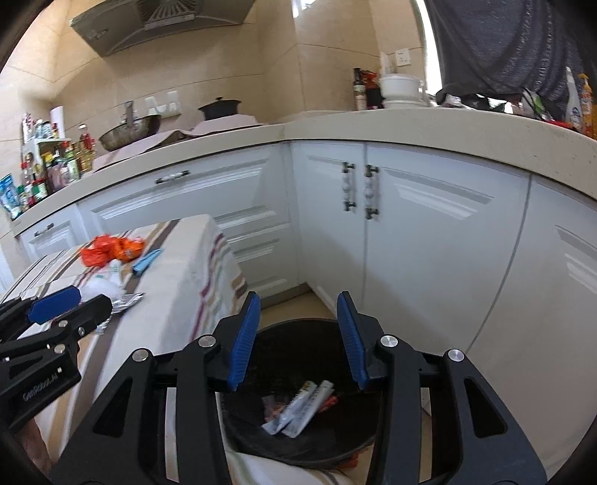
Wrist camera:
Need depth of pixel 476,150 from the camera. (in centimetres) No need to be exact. Around 21cm.
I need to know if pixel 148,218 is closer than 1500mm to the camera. yes
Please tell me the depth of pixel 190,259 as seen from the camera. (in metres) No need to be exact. Somewhere near 0.30m.
